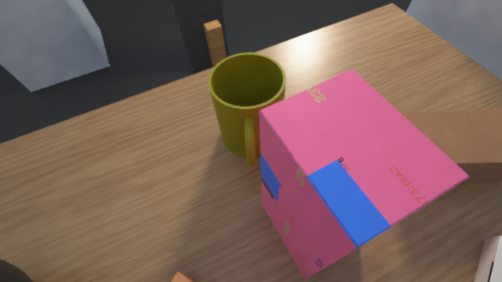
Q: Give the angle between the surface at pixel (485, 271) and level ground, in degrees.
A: Approximately 90 degrees
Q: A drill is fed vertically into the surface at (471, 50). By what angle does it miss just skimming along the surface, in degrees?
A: Approximately 0 degrees
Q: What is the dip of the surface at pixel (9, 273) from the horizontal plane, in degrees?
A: Approximately 82 degrees
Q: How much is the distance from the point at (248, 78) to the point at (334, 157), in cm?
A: Approximately 22 centimeters
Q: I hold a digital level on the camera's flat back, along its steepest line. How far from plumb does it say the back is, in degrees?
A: Approximately 58 degrees
